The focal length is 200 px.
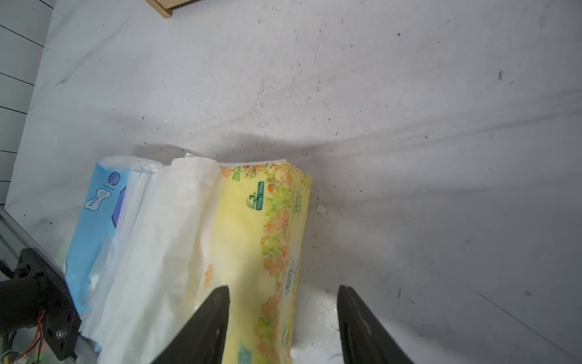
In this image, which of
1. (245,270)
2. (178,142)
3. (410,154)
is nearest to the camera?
(245,270)

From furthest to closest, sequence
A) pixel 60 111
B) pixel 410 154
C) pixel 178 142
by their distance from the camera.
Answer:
pixel 60 111 > pixel 178 142 > pixel 410 154

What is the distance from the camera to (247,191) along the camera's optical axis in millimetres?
114

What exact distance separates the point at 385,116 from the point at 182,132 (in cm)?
19.8

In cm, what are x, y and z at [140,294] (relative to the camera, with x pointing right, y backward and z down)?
(-8.6, -12.2, 6.3)

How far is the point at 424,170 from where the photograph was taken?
12.8 centimetres

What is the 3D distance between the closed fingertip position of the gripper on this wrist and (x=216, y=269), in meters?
0.04

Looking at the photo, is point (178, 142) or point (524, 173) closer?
point (524, 173)

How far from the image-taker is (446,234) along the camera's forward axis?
12.0 centimetres

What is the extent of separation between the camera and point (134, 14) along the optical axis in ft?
0.97

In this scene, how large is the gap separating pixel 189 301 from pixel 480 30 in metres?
0.23

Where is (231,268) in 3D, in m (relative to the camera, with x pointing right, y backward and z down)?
(-0.028, -0.108, 0.043)

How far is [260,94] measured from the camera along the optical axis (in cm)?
18.5

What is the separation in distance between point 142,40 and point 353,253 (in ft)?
1.18

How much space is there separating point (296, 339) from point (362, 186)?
11.3 cm

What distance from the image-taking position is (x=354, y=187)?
0.14 m

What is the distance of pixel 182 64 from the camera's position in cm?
23.7

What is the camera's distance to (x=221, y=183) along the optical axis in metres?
0.13

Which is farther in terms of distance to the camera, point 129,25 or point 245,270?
point 129,25

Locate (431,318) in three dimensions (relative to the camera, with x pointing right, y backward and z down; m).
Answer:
(0.086, -0.118, 0.074)

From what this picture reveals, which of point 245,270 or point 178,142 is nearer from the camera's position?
point 245,270

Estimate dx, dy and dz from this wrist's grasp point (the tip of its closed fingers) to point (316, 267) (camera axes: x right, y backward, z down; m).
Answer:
(0.023, -0.053, 0.007)

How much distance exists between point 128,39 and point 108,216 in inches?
9.79

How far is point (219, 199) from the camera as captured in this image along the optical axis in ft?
0.41

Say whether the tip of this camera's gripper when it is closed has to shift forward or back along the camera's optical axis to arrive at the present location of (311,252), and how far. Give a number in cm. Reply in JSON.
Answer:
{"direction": "forward", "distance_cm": 5.6}

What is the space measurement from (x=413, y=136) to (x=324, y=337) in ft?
0.46

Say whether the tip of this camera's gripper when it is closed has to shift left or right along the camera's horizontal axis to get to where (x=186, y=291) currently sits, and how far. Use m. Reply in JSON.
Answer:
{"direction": "left", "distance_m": 0.057}
